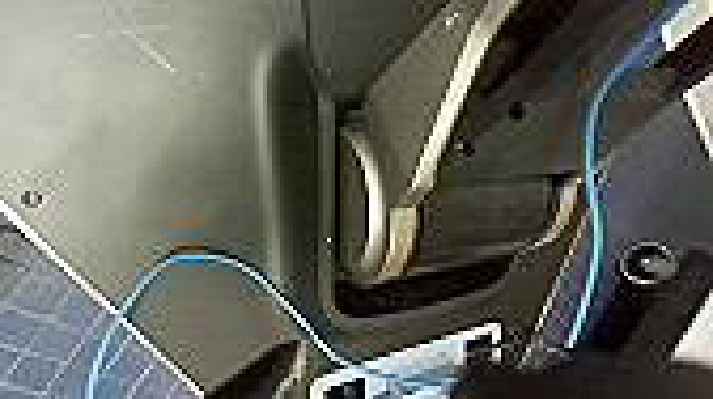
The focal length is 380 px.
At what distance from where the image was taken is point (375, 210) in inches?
9.34

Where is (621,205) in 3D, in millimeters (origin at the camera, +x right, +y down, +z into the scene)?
(807, -9, 1135)

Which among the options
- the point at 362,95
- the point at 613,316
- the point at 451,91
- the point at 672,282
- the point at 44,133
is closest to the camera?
the point at 451,91

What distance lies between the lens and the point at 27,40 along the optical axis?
8.78 inches

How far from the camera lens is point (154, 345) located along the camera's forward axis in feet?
0.86

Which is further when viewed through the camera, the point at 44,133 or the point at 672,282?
the point at 672,282

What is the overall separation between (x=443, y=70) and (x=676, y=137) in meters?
1.41

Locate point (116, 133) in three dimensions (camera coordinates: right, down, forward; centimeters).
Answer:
(-15.0, -4.8, 24.4)

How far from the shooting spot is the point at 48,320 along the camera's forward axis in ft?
1.72

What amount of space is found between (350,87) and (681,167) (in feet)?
4.60

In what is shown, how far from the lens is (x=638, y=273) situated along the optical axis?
115.9 cm

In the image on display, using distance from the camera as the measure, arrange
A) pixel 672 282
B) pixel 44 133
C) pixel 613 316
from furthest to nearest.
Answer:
pixel 613 316 → pixel 672 282 → pixel 44 133

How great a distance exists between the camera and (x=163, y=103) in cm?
25.5

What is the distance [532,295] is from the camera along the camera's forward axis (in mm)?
431

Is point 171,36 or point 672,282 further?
point 672,282

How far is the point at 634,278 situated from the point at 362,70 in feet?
4.02

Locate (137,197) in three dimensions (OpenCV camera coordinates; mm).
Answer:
(-141, -8, 252)

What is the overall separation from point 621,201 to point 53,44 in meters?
1.34

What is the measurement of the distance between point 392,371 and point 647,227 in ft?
4.14

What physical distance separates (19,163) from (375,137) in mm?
212

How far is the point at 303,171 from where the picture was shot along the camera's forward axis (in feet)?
0.91

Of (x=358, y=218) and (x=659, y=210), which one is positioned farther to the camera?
(x=659, y=210)

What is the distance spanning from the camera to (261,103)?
0.28 metres
